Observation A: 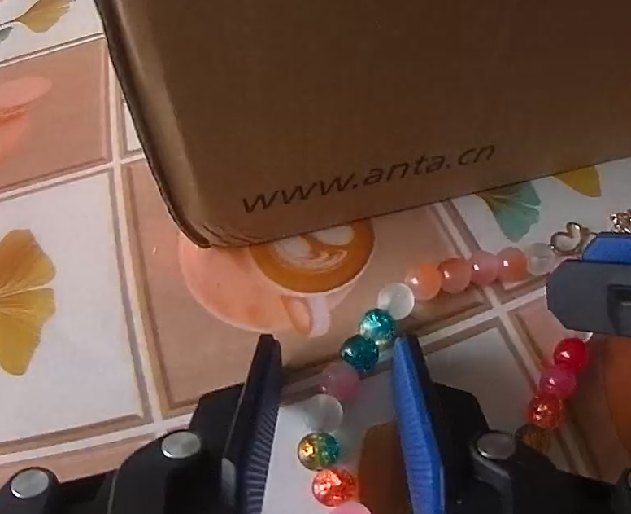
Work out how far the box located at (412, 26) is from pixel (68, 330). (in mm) 120
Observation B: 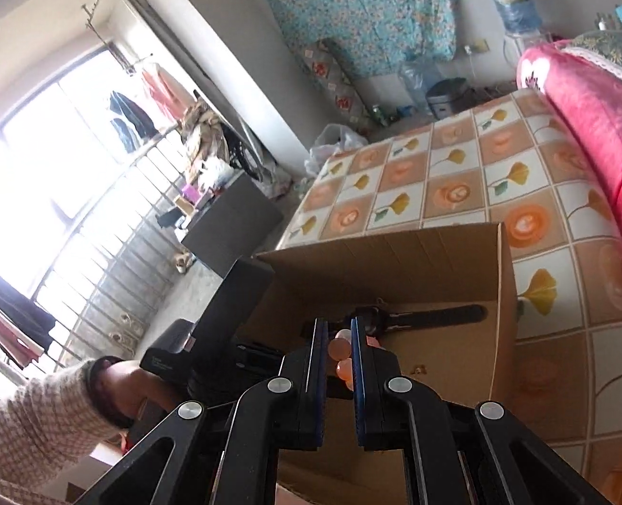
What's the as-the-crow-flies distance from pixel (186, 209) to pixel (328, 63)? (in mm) 1305
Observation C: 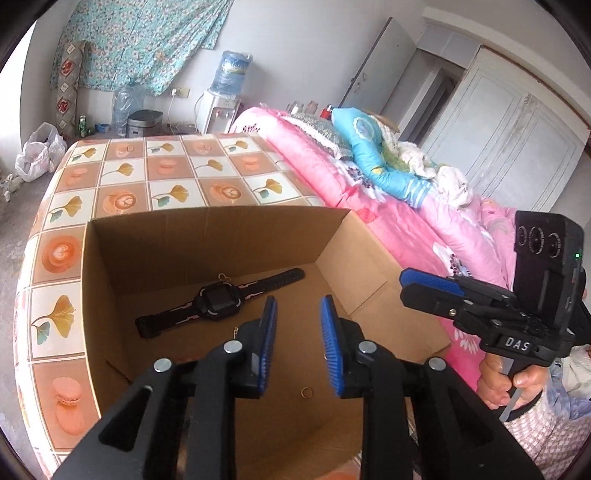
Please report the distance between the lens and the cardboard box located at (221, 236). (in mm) 216
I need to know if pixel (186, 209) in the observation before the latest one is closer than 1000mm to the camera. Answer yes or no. no
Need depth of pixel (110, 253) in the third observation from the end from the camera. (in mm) 146
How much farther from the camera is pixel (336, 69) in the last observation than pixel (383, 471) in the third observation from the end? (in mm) 1766
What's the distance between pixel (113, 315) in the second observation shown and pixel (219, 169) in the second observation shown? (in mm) 1490
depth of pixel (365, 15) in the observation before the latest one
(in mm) 1439
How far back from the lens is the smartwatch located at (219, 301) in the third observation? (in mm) 229
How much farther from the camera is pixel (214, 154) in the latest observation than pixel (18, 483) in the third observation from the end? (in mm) 420
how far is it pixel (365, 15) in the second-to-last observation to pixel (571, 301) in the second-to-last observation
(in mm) 2041
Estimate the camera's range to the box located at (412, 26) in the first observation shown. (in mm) 95
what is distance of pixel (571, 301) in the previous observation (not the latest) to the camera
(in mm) 179
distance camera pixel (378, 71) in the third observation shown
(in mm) 2028
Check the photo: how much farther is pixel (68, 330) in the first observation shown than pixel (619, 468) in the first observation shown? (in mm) 22
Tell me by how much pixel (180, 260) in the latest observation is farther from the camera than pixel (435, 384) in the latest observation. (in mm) 152
